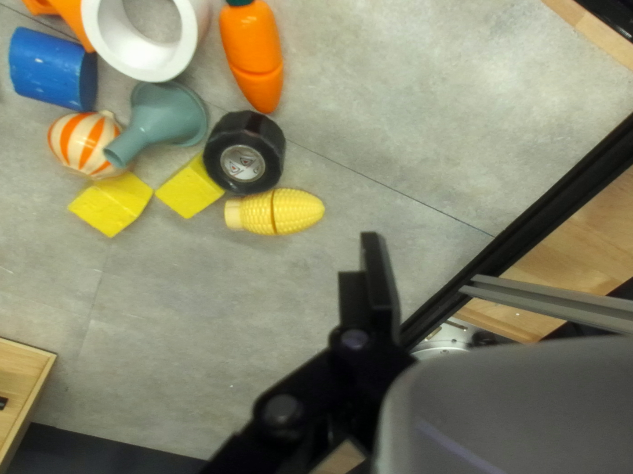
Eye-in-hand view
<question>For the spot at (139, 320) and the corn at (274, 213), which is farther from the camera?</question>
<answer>The spot at (139, 320)</answer>
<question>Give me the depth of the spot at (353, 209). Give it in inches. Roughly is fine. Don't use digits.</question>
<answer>Sixteen inches</answer>
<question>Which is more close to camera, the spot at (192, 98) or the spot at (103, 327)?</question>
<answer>The spot at (192, 98)</answer>
